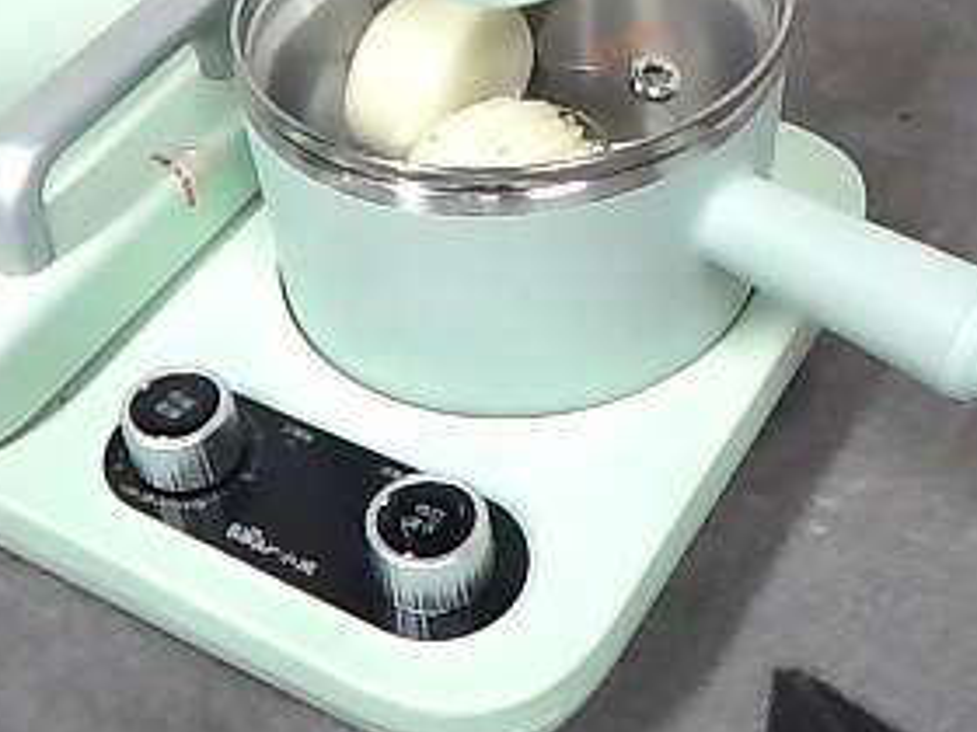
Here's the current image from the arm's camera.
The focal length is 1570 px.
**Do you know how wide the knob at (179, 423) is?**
0.034 m

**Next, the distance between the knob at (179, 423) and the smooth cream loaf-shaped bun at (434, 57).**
0.131 m

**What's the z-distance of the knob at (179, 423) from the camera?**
0.443 m

